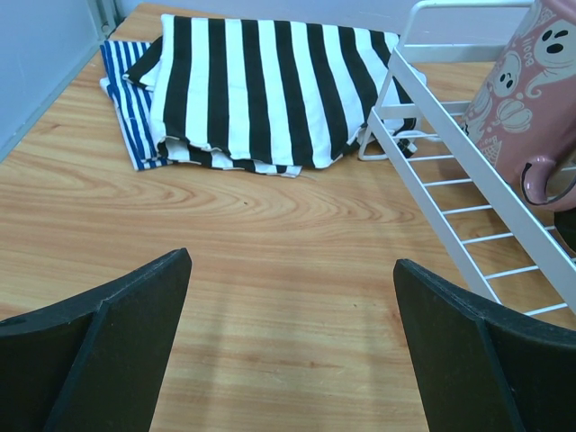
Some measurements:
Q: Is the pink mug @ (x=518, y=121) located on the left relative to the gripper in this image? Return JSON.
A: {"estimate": false}
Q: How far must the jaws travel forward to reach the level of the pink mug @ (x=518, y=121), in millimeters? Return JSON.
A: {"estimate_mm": 128}
